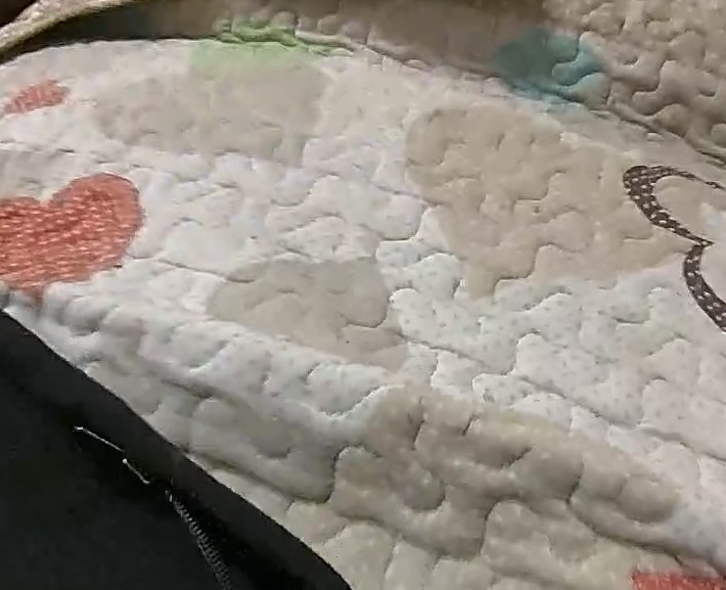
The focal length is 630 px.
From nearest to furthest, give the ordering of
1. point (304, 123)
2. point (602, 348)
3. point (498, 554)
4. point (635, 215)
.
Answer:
point (498, 554), point (602, 348), point (635, 215), point (304, 123)

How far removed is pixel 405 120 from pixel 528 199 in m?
0.074

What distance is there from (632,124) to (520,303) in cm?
16.1

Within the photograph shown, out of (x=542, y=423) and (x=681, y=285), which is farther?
(x=681, y=285)

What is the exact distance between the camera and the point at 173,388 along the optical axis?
194 millimetres

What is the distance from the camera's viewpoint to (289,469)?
0.183 meters

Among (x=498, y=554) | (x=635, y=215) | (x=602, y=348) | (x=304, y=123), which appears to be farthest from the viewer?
(x=304, y=123)

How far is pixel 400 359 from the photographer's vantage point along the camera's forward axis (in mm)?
209

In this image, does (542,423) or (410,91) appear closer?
(542,423)

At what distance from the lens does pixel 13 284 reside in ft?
0.725

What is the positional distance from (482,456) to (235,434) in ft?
0.246

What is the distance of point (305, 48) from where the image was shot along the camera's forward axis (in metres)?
0.357

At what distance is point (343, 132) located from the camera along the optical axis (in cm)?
28.8

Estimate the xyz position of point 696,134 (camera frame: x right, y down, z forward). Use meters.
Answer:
(0.180, -0.098, 0.306)

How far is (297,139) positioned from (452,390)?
0.146 meters

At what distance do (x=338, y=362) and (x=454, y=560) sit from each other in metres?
0.068

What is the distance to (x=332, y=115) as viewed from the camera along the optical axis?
298 millimetres

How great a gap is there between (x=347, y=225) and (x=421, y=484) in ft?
0.372

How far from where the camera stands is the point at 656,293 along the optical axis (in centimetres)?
22.7

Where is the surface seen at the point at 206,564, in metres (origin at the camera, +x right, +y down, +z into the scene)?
(-0.041, 0.068, 0.146)

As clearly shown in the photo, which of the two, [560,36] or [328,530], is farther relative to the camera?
[560,36]

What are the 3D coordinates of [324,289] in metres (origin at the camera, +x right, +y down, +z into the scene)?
(-0.014, -0.002, 0.229)

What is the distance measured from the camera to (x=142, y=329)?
0.661 feet
